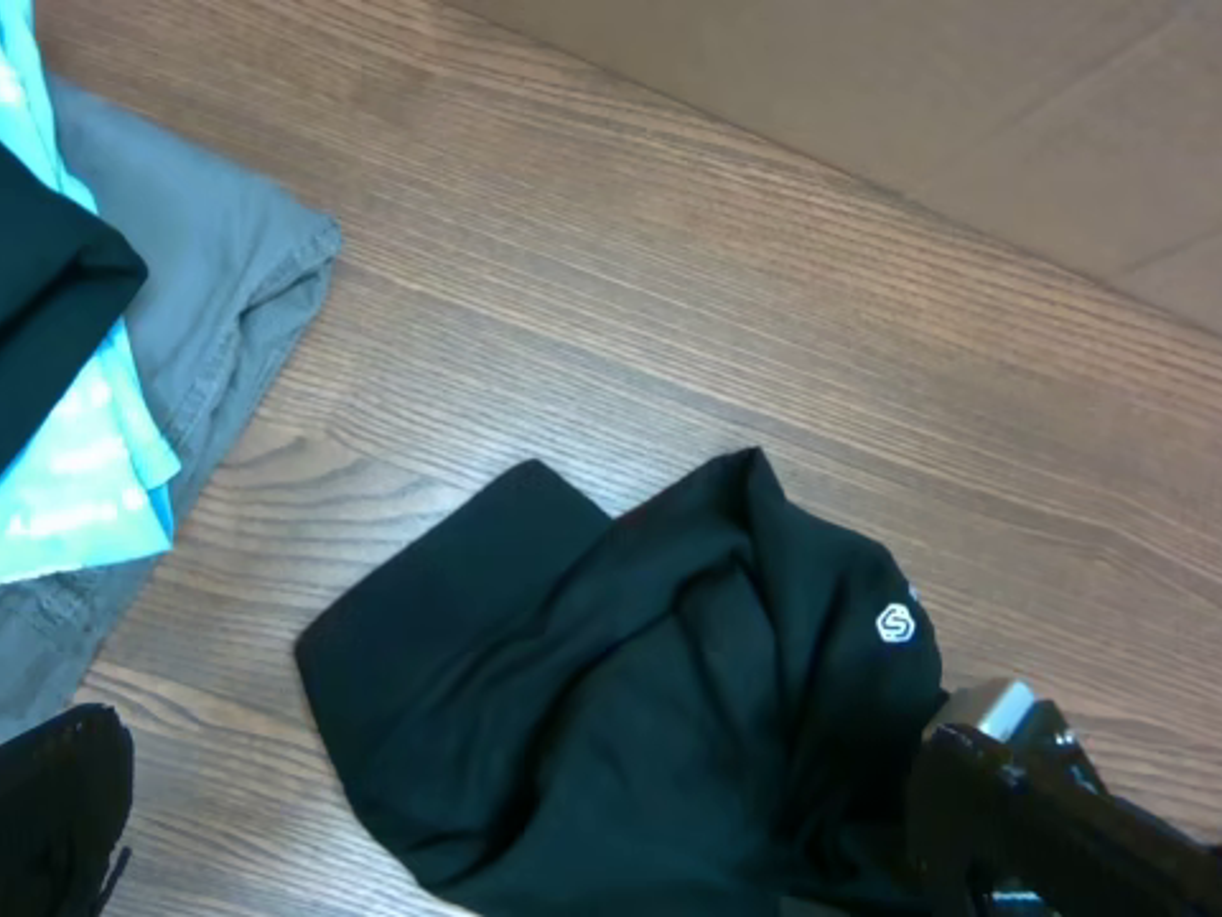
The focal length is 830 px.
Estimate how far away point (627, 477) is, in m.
0.42
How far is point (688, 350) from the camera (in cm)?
44.6
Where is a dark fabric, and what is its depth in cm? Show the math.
Location: (622, 704)
Edge pixels: (310, 694), (938, 677)
Apparent size = sqrt((938 - 310)**2 + (694 - 677)**2) = 628 px
Physical size ~ 29.4 cm
Distance from the camera = focal length * physical size / apparent size = 830 * 29.4 / 628 = 38.9 cm
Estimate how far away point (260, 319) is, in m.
0.34
